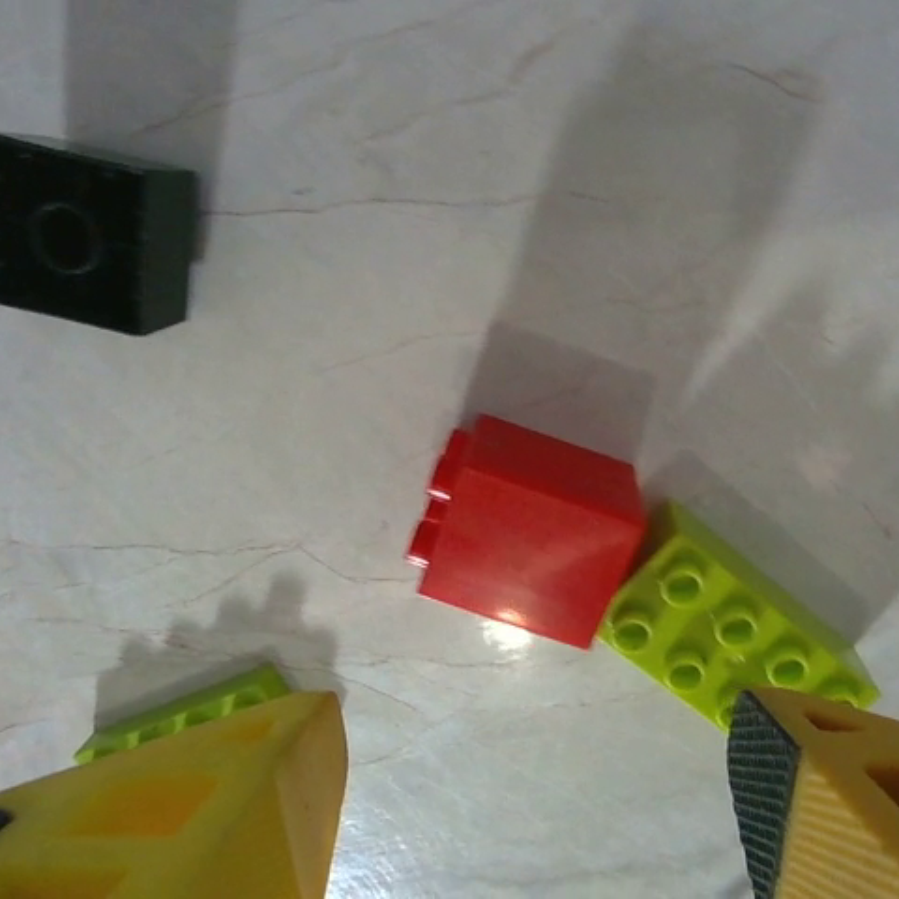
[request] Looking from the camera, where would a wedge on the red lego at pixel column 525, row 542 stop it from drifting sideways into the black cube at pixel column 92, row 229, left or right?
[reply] left
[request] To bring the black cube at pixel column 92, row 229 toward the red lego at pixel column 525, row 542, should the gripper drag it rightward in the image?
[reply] yes
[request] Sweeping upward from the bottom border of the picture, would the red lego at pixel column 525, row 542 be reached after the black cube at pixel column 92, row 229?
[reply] no
